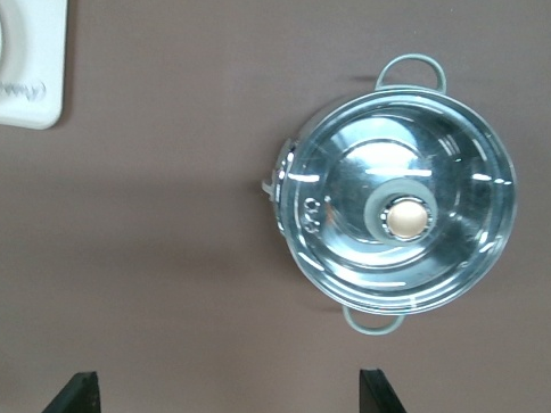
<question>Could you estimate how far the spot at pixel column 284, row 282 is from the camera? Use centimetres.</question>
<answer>roughly 62.6 centimetres</answer>
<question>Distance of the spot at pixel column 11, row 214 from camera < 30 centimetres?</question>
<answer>nope</answer>
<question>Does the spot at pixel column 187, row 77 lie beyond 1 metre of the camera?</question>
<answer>nope</answer>
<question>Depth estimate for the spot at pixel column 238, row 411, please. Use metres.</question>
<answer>roughly 0.668 metres</answer>
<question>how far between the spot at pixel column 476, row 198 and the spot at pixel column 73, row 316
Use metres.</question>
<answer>roughly 0.579 metres</answer>
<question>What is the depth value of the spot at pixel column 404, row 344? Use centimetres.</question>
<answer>roughly 63.5 centimetres</answer>
